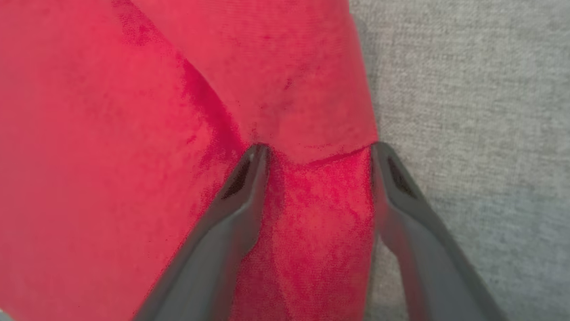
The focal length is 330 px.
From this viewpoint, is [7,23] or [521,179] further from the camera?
[7,23]

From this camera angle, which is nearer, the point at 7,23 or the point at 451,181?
the point at 451,181

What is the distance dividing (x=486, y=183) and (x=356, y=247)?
0.040 metres

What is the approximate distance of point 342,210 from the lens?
100 mm

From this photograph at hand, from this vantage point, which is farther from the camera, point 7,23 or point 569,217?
point 7,23

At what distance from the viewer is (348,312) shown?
0.335 ft

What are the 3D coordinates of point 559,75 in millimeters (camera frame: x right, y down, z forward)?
(71, -22, 79)

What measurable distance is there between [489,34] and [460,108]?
0.022 m

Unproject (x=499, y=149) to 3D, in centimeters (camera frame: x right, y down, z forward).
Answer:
(5.6, -0.3, 8.4)

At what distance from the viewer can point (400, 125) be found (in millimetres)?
93

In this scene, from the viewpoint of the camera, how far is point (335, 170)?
10.2 centimetres

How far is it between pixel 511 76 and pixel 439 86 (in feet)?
0.060

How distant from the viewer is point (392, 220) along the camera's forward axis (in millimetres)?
78

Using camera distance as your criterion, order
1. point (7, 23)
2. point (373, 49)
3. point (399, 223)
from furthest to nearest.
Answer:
point (7, 23), point (373, 49), point (399, 223)

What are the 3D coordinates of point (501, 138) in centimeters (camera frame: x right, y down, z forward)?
(5.7, -0.6, 8.4)

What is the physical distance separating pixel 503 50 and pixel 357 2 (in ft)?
0.148

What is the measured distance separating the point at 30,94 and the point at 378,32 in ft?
0.493

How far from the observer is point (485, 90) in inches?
3.35

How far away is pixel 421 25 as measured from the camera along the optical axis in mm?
92

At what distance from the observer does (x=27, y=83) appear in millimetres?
149

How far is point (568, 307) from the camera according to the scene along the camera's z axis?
7.9 cm

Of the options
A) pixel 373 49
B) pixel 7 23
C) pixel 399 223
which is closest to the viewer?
pixel 399 223

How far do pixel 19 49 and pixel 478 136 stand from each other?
7.44 inches
